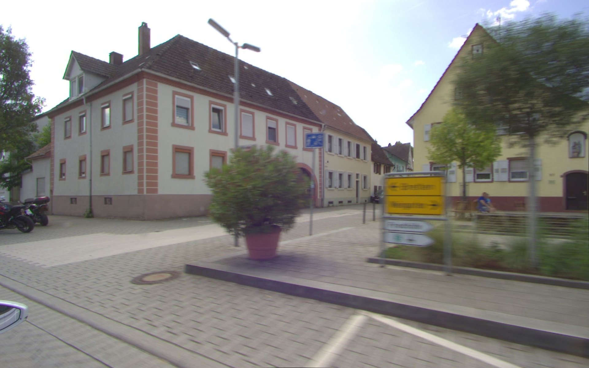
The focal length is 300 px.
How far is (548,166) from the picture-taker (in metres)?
19.2

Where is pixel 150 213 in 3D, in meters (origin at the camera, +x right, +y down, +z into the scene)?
(-7.24, 1.17, 15.11)

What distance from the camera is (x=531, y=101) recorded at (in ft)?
16.1

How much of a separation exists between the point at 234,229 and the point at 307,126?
2007cm

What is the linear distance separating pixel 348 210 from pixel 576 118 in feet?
63.9

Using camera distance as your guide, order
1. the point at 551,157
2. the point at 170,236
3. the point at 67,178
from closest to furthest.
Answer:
the point at 170,236 < the point at 551,157 < the point at 67,178

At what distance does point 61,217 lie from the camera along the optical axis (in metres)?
18.0

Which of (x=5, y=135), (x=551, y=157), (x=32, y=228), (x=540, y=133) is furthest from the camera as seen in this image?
(x=551, y=157)

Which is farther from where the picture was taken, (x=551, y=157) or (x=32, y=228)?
(x=551, y=157)

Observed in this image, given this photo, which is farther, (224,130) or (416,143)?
(416,143)

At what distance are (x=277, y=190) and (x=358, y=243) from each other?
3430mm

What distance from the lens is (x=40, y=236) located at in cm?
1028

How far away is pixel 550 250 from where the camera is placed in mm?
4931

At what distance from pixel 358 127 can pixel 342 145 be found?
837 cm

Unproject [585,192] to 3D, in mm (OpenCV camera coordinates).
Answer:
(17717, 155, 18387)

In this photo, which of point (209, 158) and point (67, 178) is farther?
point (67, 178)

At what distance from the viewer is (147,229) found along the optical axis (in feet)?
38.5

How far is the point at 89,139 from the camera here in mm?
18657

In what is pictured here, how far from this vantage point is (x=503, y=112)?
5844 mm

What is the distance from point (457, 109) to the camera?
5.09 meters

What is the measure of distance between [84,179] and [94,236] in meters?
11.4

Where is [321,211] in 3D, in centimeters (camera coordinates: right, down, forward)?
(194, 153, 2164)

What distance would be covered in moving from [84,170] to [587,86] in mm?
23113
